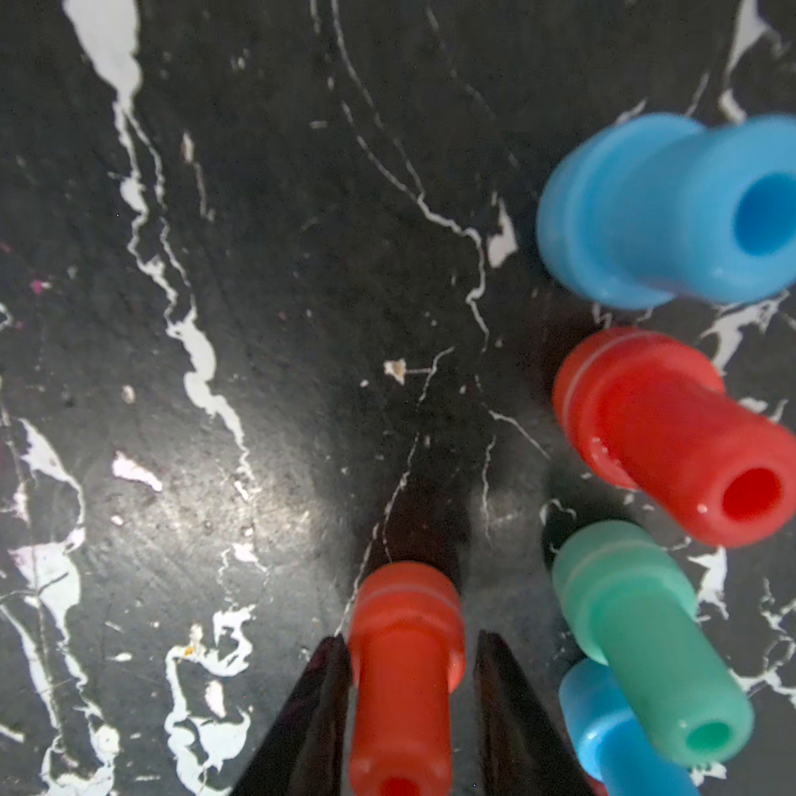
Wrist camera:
Relative to where the hand is now, is the blue cap at <683, 208> left or right?
My answer: right.

depth of the blue cap at <683, 208>
Answer in centimetres. A rough figure will do.
Depth: 5 centimeters.

